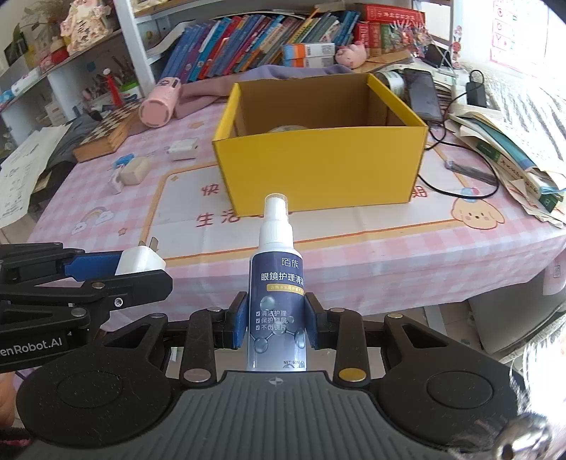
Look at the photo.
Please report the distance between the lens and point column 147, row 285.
12.3 centimeters.
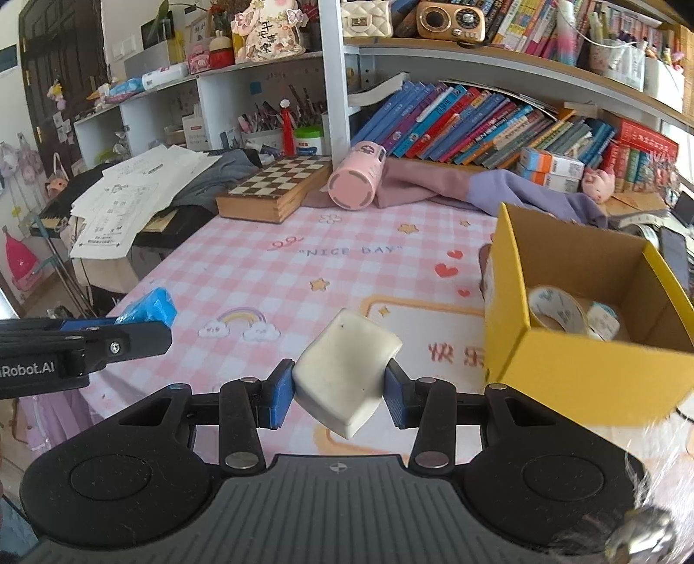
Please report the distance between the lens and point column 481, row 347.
33.4 centimeters.
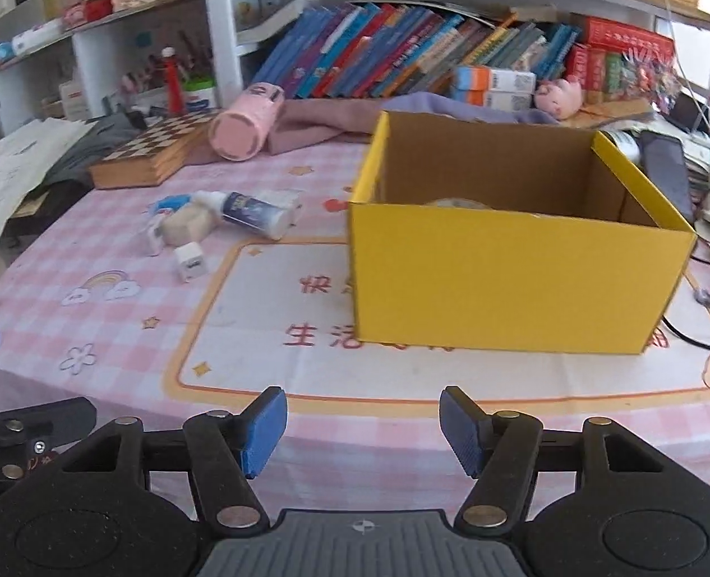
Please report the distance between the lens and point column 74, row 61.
94.0 centimeters.
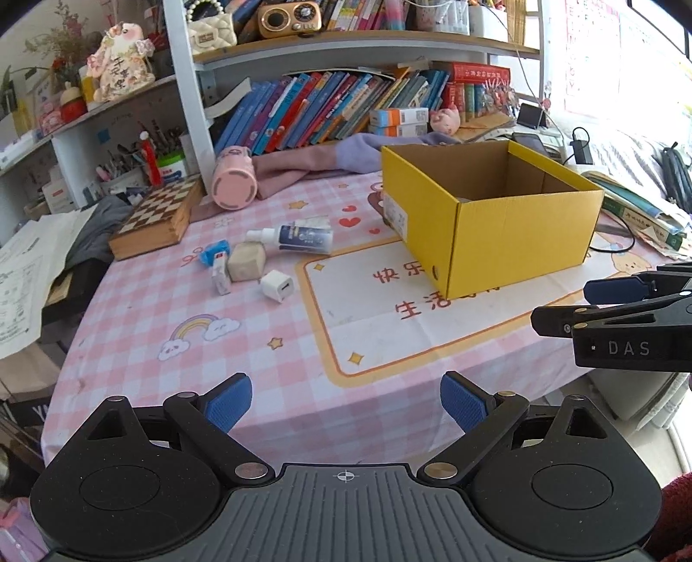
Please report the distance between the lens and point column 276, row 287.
36.0 centimeters.
